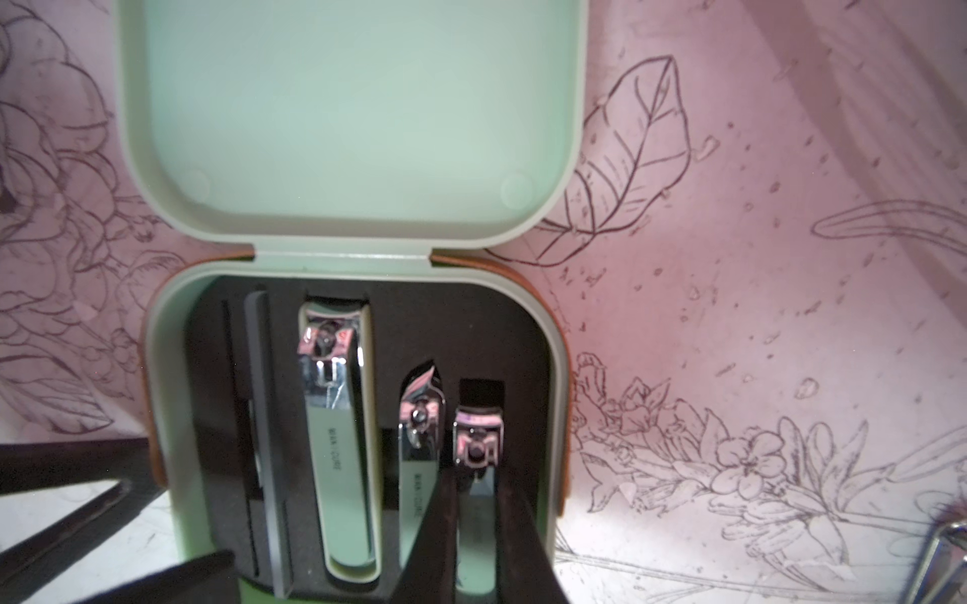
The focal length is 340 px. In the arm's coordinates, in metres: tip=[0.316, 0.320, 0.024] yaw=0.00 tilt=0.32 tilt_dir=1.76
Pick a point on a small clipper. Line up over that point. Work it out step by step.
Small clipper: at (477, 439)
Going straight down, the gripper lands at: (478, 488)
Gap right in the image ≈ 0.000 m
Gap up in the image ≈ 0.016 m
Image right, in the arm's axes = (cos(yaw), sin(yaw)) = (cos(0.00), sin(0.00)) = (1.000, 0.000)
Image up, in the arm's axes = (-sin(yaw), cos(yaw)) = (0.000, 1.000)
Move = gap right * image right + gap up * image up = 0.000 * (1.000, 0.000) + 0.016 * (0.000, 1.000) = (0.000, 0.016) m
New position = tip + move = (0.316, 0.320) + (0.000, 0.016) = (0.316, 0.336) m
Length of the move = sqrt(0.000^2 + 0.016^2) = 0.016 m
Lined up before moving (within 0.02 m)? 0.016 < 0.02, so yes
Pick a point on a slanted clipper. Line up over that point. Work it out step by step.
Slanted clipper: at (419, 444)
Going straight down, the gripper lands at: (478, 488)
Gap right in the image ≈ -0.015 m
Gap up in the image ≈ 0.015 m
Image right, in the arm's axes = (cos(yaw), sin(yaw)) = (cos(0.00), sin(0.00)) = (1.000, 0.000)
Image up, in the arm's axes = (-sin(yaw), cos(yaw)) = (0.000, 1.000)
Move = gap right * image right + gap up * image up = -0.015 * (1.000, 0.000) + 0.015 * (0.000, 1.000) = (-0.015, 0.015) m
New position = tip + move = (0.316, 0.320) + (-0.015, 0.015) = (0.301, 0.335) m
Length of the move = sqrt((-0.015)^2 + 0.015^2) = 0.021 m
Lined up before moving (within 0.02 m)? 0.021 >= 0.02, so no
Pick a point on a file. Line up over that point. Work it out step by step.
File: at (263, 419)
Going straight down, the gripper lands at: (478, 488)
Gap right in the image ≈ -0.059 m
Gap up in the image ≈ 0.019 m
Image right, in the arm's axes = (cos(yaw), sin(yaw)) = (cos(0.00), sin(0.00)) = (1.000, 0.000)
Image up, in the arm's axes = (-sin(yaw), cos(yaw)) = (0.000, 1.000)
Move = gap right * image right + gap up * image up = -0.059 * (1.000, 0.000) + 0.019 * (0.000, 1.000) = (-0.059, 0.019) m
New position = tip + move = (0.316, 0.320) + (-0.059, 0.019) = (0.257, 0.339) m
Length of the move = sqrt((-0.059)^2 + 0.019^2) = 0.062 m
Lined up before moving (within 0.02 m)? 0.062 >= 0.02, so no
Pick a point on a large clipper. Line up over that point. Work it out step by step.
Large clipper: at (338, 444)
Going straight down, the gripper lands at: (478, 488)
Gap right in the image ≈ -0.037 m
Gap up in the image ≈ 0.014 m
Image right, in the arm's axes = (cos(yaw), sin(yaw)) = (cos(0.00), sin(0.00)) = (1.000, 0.000)
Image up, in the arm's axes = (-sin(yaw), cos(yaw)) = (0.000, 1.000)
Move = gap right * image right + gap up * image up = -0.037 * (1.000, 0.000) + 0.014 * (0.000, 1.000) = (-0.037, 0.014) m
New position = tip + move = (0.316, 0.320) + (-0.037, 0.014) = (0.279, 0.334) m
Length of the move = sqrt((-0.037)^2 + 0.014^2) = 0.040 m
Lined up before moving (within 0.02 m)? 0.040 >= 0.02, so no
